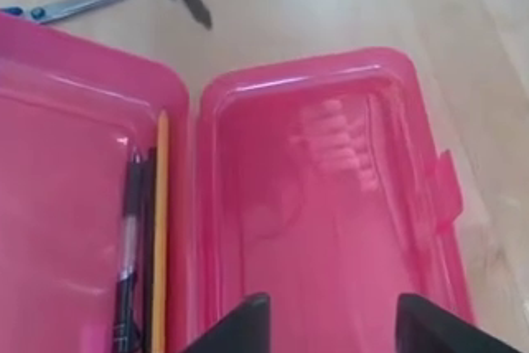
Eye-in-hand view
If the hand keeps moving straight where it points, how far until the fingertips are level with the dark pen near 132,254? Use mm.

About 193 mm, forward only.

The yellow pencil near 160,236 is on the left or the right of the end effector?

Left, as far as I can tell.

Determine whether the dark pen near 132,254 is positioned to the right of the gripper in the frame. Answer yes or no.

no

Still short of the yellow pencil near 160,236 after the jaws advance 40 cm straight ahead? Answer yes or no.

no

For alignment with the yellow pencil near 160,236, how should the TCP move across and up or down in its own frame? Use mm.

It's 82 mm left and 54 mm down.

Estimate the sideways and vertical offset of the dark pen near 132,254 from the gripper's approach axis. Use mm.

Shift 98 mm left and 63 mm down.

